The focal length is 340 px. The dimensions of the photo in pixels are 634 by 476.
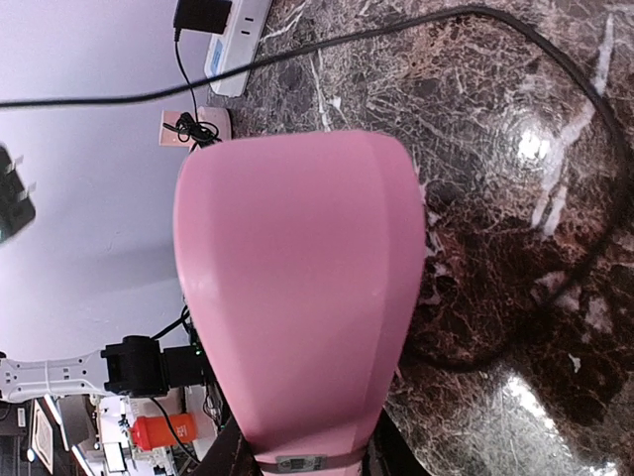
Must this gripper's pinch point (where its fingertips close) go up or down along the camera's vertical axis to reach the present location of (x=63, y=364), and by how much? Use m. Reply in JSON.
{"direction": "down", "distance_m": 0.123}

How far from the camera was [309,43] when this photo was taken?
0.653 ft

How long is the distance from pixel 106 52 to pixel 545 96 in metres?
0.54

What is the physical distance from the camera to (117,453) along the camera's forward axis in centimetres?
259.2

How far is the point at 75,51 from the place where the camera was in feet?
1.21

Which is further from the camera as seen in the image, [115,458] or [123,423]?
[123,423]

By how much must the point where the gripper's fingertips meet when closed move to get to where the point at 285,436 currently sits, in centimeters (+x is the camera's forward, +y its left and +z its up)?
(-3.2, 0.5, 1.1)

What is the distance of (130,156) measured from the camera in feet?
1.58

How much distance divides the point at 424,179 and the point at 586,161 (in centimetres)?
6.5

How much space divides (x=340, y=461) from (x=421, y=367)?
2.70 inches

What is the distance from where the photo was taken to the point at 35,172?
0.42 m

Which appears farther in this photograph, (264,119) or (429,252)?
(264,119)

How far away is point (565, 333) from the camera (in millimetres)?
78

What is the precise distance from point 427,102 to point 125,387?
0.46m

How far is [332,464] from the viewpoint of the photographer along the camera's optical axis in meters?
0.07

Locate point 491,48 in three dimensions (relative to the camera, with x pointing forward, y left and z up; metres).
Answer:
(0.093, -0.064, 0.066)

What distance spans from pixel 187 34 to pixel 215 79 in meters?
0.23

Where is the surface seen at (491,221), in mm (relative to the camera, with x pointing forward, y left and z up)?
(102, -61, 6)

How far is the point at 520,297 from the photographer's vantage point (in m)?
0.09

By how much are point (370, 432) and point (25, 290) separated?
2.328 feet

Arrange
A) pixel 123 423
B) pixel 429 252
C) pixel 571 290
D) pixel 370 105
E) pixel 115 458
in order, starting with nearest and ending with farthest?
pixel 571 290
pixel 429 252
pixel 370 105
pixel 115 458
pixel 123 423

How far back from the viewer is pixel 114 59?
40.2 centimetres

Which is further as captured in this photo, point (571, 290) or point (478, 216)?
point (478, 216)

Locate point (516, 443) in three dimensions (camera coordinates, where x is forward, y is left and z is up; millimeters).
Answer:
(87, -72, -71)

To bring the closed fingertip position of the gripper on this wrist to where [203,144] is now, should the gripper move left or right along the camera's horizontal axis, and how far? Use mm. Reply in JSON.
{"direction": "left", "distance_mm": 104}

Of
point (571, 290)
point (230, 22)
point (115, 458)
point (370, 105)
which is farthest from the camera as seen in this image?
point (115, 458)

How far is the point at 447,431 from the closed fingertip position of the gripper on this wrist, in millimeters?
66
